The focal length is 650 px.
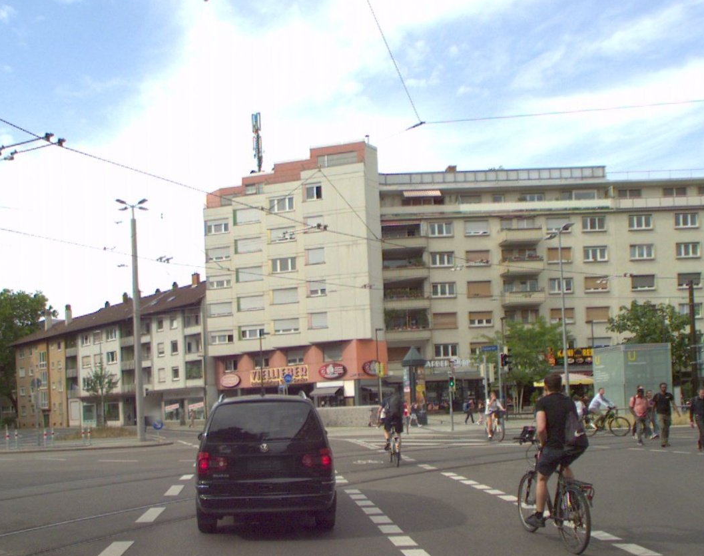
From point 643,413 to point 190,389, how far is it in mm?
51163

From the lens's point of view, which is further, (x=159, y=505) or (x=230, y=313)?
(x=230, y=313)

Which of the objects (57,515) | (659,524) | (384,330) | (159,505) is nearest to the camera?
(659,524)

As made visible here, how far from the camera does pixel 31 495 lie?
11698 mm

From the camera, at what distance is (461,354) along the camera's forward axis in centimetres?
6025

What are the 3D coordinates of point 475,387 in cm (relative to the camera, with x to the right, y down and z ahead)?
(1168, 1082, 6463)

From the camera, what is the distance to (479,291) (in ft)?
202

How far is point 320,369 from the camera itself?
57.3m

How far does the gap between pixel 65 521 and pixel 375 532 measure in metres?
4.69

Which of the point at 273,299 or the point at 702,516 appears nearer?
the point at 702,516

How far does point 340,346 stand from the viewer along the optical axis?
185 ft

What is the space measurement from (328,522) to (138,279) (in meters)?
32.9

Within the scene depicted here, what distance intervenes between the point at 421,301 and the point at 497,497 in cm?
4973

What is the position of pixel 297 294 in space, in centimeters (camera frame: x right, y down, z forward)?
(-528, 160, 5907)

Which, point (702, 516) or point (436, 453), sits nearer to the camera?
point (702, 516)

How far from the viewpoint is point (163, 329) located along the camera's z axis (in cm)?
7004

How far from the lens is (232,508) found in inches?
263

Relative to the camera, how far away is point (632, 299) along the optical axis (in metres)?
63.4

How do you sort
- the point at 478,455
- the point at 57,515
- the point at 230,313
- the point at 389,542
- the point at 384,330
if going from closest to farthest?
the point at 389,542
the point at 57,515
the point at 478,455
the point at 384,330
the point at 230,313

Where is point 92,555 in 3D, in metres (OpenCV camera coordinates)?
(-2.81, 2.91, 6.26)

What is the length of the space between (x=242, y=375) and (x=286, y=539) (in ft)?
188

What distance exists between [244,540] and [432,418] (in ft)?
155

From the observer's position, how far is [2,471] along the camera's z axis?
16.8m
